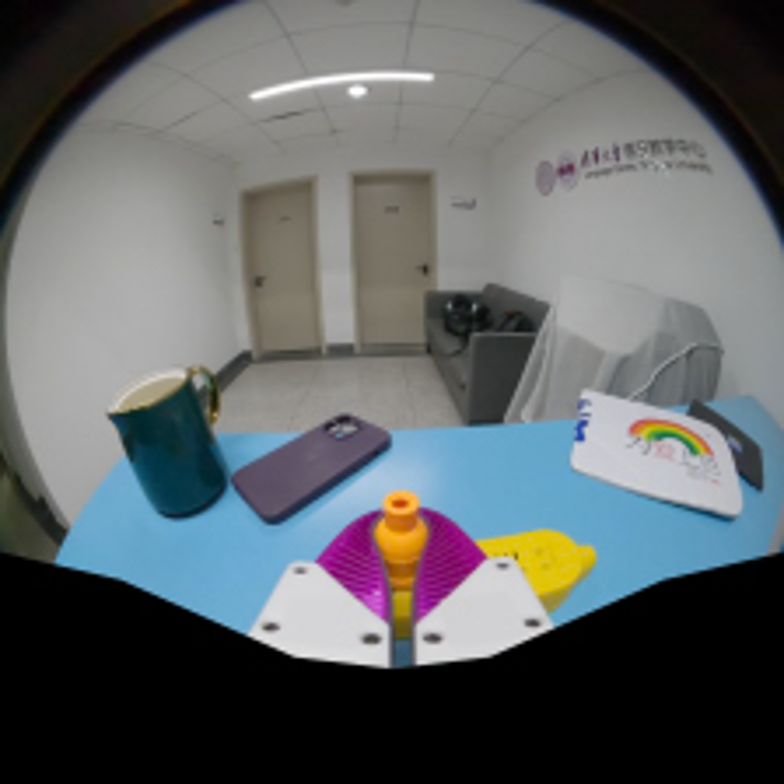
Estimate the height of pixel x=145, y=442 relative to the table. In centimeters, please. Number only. 8.6
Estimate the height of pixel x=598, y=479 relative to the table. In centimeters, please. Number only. 0.0
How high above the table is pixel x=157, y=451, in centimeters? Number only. 7.6
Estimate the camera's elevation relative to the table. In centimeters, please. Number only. 19.8
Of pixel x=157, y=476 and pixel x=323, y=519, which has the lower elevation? pixel x=323, y=519
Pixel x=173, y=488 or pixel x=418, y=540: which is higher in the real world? pixel x=418, y=540
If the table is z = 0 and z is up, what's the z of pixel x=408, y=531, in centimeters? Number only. 8.8
